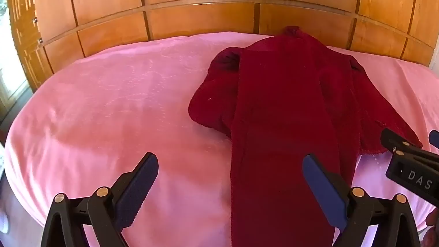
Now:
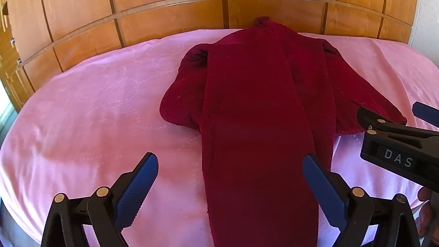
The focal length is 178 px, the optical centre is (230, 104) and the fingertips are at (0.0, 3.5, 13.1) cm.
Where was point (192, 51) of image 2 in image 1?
[224, 53]
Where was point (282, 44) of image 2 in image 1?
[316, 58]
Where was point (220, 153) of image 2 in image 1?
[251, 160]
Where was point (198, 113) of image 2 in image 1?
[230, 116]
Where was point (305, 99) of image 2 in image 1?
[333, 116]
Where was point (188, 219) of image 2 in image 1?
[209, 222]
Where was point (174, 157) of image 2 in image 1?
[200, 158]
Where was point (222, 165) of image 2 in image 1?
[252, 172]
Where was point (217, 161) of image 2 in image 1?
[247, 168]
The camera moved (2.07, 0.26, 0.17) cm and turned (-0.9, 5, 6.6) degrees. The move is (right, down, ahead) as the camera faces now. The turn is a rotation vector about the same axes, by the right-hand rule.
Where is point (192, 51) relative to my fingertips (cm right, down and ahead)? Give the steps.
Same point in image 1: (224, 53)
Lens distortion: too large to triangulate
Estimated depth ≈ 33.9 cm
Right of the camera ≈ -7.5 cm
Down from the camera ≈ -10.6 cm
From the fingertips = (right, down, depth) - fingertips = (-7.5, -10.6, 33.9) - (0.0, 3.5, 13.1) = (-7.5, -14.1, 20.8) cm
Between the fingers? no
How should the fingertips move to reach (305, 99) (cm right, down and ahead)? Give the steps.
Same point in image 1: (333, 116)
Lens distortion: too large to triangulate
Estimated depth ≈ 22.9 cm
Right of the camera ≈ 10.3 cm
Down from the camera ≈ -0.6 cm
From the fingertips = (right, down, depth) - fingertips = (10.3, -0.6, 22.9) - (0.0, 3.5, 13.1) = (10.3, -4.1, 9.8) cm
Between the fingers? no
